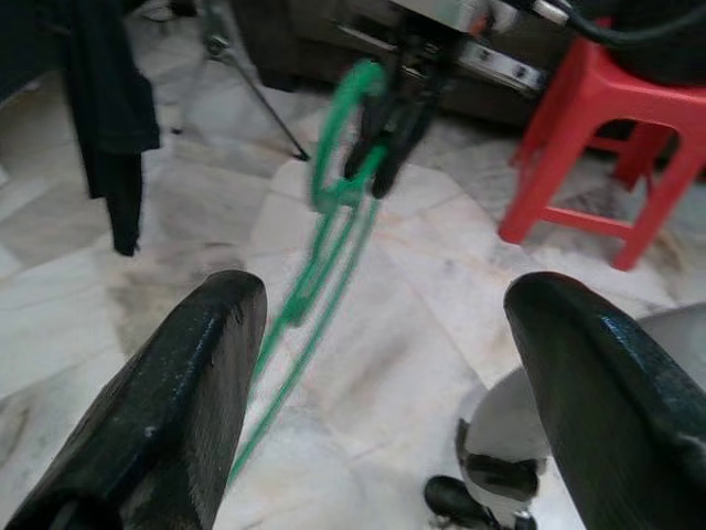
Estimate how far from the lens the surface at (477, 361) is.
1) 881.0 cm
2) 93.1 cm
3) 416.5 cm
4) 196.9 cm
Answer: 2)
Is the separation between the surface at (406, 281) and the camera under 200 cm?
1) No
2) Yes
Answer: 2)
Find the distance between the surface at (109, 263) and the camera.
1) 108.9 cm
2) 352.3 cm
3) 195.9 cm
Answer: 1)
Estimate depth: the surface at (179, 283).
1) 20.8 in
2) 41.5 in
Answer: 2)
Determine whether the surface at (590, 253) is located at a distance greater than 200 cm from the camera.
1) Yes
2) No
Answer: 2)
